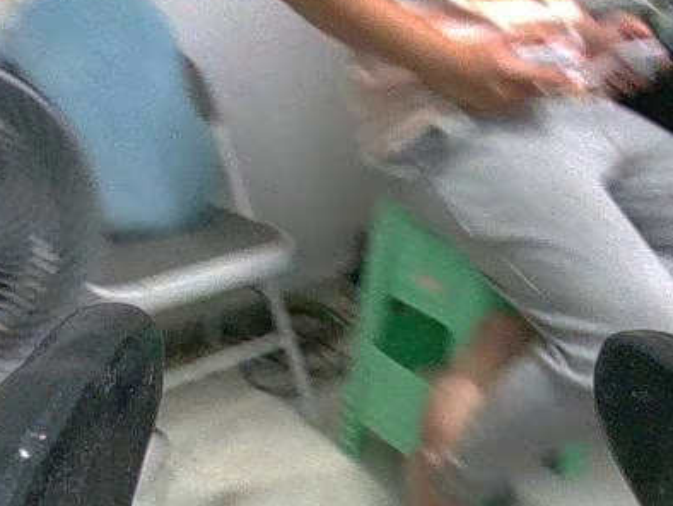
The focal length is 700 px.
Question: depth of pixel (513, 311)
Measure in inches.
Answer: 35.1 inches.

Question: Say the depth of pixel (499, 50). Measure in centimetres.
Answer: 84.6 centimetres.

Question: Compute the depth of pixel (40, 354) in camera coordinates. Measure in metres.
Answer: 0.080 metres.

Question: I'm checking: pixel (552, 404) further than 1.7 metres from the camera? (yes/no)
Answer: No.

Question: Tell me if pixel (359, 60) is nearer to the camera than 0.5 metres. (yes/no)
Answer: No.

